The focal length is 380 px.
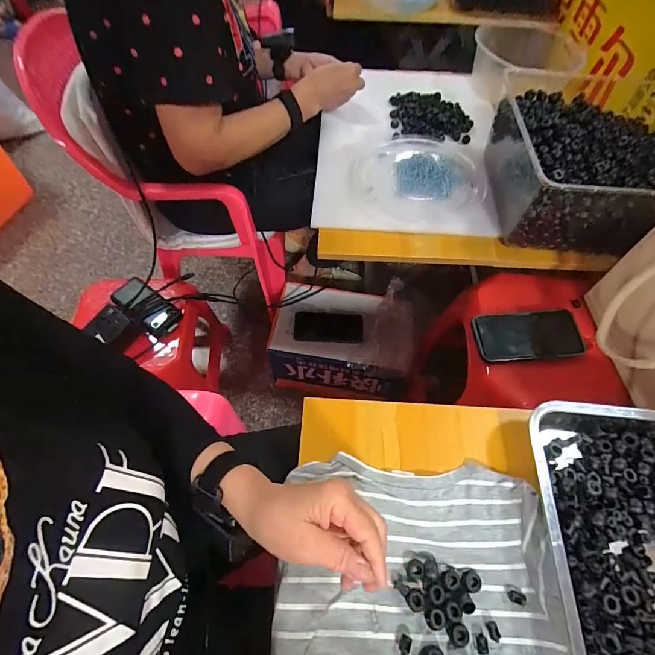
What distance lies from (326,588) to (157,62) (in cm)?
67.4

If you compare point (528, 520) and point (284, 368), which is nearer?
point (528, 520)

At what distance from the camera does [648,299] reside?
1.673ft

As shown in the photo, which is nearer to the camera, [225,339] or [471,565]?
[471,565]

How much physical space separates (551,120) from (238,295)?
3.049 ft

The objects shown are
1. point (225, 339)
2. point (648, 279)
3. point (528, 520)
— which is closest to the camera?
point (528, 520)

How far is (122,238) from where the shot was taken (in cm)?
132.0

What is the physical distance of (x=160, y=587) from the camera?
295 mm

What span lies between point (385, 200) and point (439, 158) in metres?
0.161

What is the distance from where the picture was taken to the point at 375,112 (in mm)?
829

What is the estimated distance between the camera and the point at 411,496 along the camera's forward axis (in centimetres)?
39.7

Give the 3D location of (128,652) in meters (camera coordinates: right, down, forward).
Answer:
(-0.131, 0.214, 0.248)

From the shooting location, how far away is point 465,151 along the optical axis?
2.540 ft

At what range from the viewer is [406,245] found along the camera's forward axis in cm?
67.1

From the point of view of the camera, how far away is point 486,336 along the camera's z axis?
579 millimetres

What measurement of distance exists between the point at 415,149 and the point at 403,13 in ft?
1.783

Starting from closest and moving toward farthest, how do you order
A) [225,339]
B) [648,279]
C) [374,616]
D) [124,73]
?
[374,616] < [648,279] < [124,73] < [225,339]

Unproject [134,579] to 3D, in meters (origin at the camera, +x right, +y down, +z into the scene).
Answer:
(-0.134, 0.175, 0.262)

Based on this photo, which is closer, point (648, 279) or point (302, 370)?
point (648, 279)

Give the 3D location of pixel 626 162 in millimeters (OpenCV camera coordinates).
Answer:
(472, -260, 596)

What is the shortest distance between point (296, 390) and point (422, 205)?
1.893ft

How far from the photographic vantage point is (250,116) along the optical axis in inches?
24.47

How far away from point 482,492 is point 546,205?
16.48 inches
